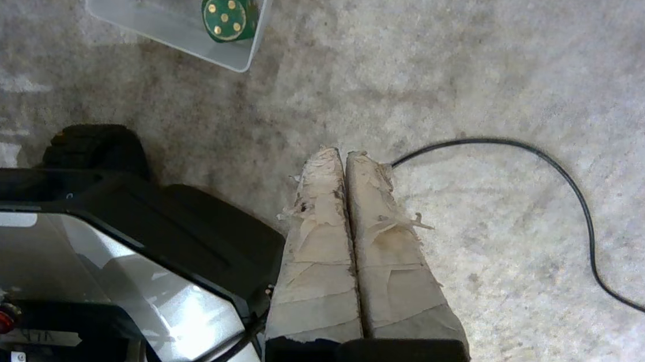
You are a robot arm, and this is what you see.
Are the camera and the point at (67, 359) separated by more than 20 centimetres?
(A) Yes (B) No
(A)
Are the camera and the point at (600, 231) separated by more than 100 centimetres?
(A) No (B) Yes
(A)
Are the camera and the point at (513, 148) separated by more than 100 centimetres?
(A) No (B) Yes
(A)
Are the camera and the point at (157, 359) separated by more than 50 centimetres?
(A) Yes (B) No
(B)
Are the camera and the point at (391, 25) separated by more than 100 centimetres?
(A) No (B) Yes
(A)
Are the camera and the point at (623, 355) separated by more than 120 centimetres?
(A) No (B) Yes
(A)
